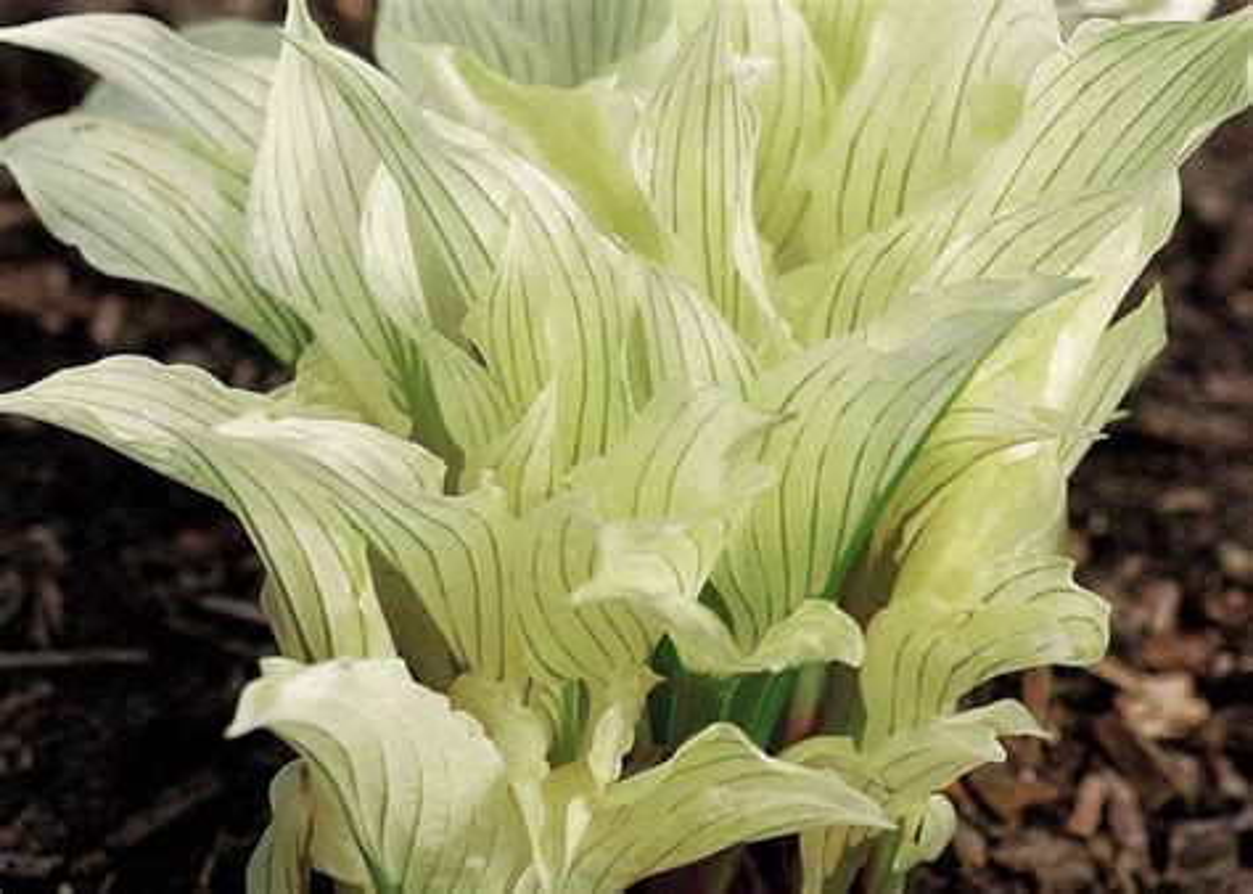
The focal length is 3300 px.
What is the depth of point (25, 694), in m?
0.966
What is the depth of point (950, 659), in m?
0.763
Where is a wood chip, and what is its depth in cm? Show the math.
Position in the image: (167, 810)
Edge pixels: (107, 845), (220, 778)
Apparent size = sqrt((220 - 107)^2 + (845 - 778)^2) = 131 px
Real size ≈ 3.7 cm
Depth = focal length * real size / apparent size = 3300 * 3.7 / 131 = 93.2 cm
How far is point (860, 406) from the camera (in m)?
0.725
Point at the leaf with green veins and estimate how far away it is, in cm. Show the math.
Position in the image: (855, 440)
Edge pixels: (728, 607), (976, 284)
Apparent size = sqrt((976 - 728)^2 + (607 - 284)^2) = 407 px
Real size ≈ 9.0 cm
Depth = focal length * real size / apparent size = 3300 * 9.0 / 407 = 73.0 cm
